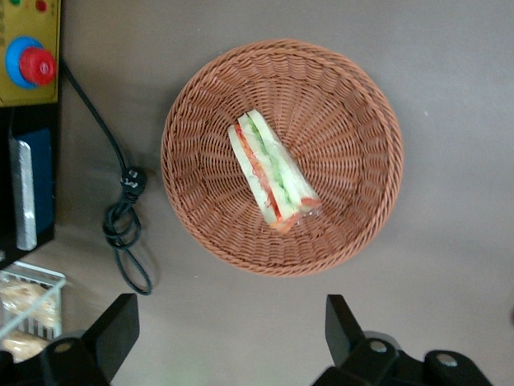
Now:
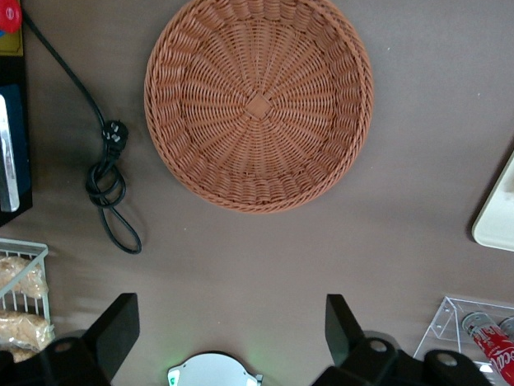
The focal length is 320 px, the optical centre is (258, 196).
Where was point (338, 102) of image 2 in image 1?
[365, 167]
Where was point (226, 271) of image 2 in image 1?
[235, 324]
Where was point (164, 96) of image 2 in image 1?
[181, 149]
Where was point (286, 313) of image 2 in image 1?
[295, 376]
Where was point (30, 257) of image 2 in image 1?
[48, 287]
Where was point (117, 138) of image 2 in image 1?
[134, 185]
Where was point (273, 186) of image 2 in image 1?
[287, 247]
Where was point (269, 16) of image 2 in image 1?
[295, 76]
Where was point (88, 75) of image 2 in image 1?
[114, 121]
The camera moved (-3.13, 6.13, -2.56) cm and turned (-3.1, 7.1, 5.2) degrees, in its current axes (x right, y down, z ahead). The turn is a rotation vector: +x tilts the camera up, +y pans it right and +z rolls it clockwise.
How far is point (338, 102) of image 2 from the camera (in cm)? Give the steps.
Match in image 1: (365, 167)
Lens distortion: small
Without the rotation = (365, 167) rotated by (3.1, -7.1, -5.2) degrees = (319, 143)
Disparity in y = 143 - 102 = 41 px
Pixels from centre = 143 - 196 = -53 px
Depth = (focal length × move down - pixels from centre × move ahead) / disparity = (320 × 6.13 - (-53) × (-2.56)) / 41 = (1961.6 - 135.68) / 41 = 1825.92 / 41 = 44.5 cm
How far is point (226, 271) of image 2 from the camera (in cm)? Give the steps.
Match in image 1: (235, 324)
Lens distortion: small
Without the rotation = (235, 324) rotated by (3.1, -7.1, -5.2) degrees = (206, 309)
Disparity in y = 309 - 271 = 38 px
Pixels from centre = 309 - 196 = 113 px
Depth = (focal length × move down - pixels from centre × move ahead) / disparity = (320 × 6.13 - 113 × (-2.56)) / 38 = (1961.6 - (-289.28)) / 38 = 2250.88 / 38 = 59.2 cm
